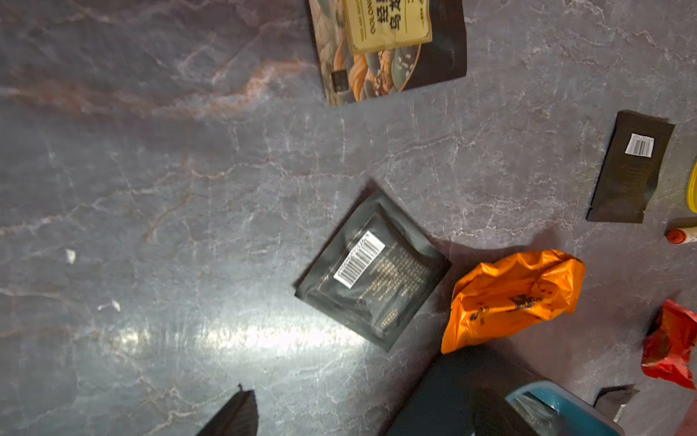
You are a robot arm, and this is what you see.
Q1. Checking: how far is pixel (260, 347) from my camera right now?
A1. From the viewpoint of this photo, pixel (260, 347) is 189mm away.

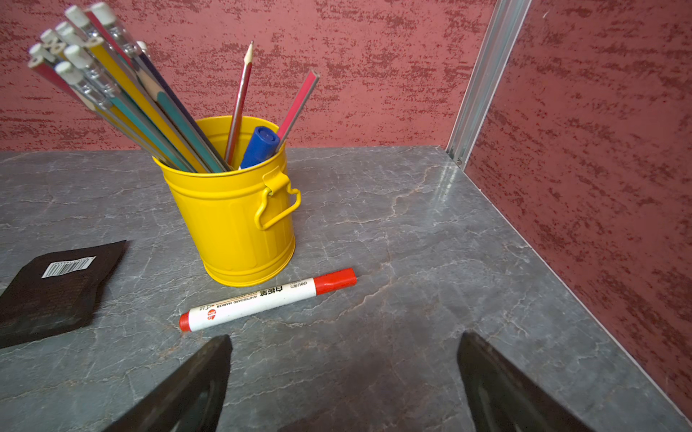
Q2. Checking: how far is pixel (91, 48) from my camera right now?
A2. From the viewpoint of this photo, pixel (91, 48) is 101mm away.

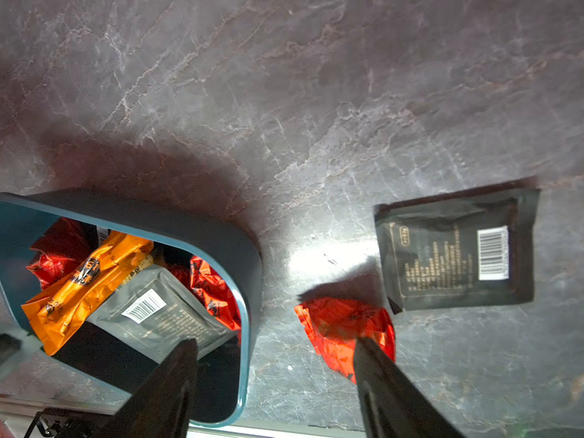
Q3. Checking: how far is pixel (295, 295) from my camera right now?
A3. From the viewpoint of this photo, pixel (295, 295) is 221mm away.

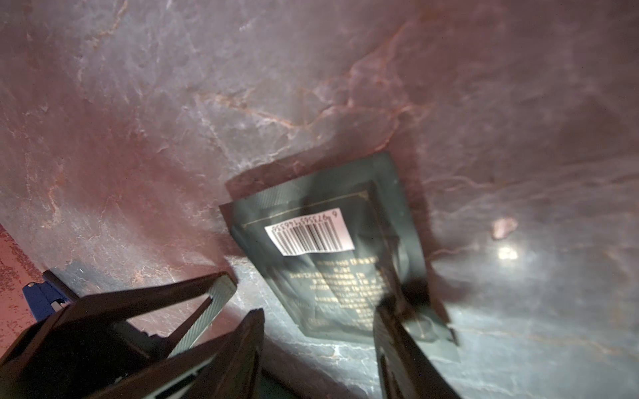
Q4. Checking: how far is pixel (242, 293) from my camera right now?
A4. From the viewpoint of this photo, pixel (242, 293) is 147mm away.

